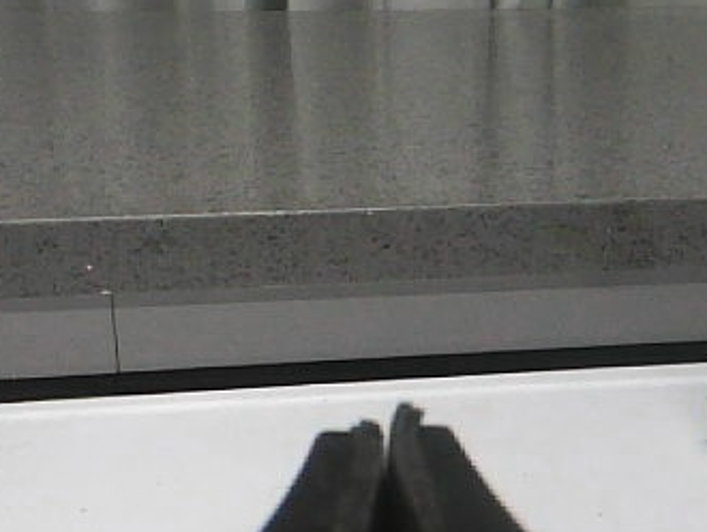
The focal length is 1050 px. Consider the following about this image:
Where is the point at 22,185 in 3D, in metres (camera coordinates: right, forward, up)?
(-0.169, 0.542, 0.041)

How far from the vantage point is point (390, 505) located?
4.31 inches

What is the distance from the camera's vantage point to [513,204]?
0.511 m

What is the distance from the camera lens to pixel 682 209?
1.701 feet

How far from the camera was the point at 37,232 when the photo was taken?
494mm

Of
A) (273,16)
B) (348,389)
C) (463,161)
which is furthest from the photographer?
(273,16)

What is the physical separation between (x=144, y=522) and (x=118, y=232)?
5.41 inches

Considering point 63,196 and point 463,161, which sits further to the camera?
point 463,161

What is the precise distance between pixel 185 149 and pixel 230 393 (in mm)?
152

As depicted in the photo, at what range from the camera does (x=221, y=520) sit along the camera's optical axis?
439 mm

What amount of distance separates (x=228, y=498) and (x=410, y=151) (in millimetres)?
235

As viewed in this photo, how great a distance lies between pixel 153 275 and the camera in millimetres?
508

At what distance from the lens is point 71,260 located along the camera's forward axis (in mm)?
501

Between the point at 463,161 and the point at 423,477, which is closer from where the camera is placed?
the point at 423,477

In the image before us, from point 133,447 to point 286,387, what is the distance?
86 millimetres

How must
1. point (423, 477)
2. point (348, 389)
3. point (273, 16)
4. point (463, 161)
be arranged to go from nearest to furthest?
point (423, 477) < point (348, 389) < point (463, 161) < point (273, 16)

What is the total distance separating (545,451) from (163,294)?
0.199 meters

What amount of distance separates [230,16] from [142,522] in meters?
0.720

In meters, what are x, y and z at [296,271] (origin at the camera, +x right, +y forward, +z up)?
(-0.028, 0.514, -0.003)

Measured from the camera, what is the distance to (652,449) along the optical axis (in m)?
0.484

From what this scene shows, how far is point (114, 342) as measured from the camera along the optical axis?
0.534 meters

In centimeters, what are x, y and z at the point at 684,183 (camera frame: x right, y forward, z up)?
(17.1, 53.8, 4.3)

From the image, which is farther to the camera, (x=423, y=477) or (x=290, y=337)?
(x=290, y=337)
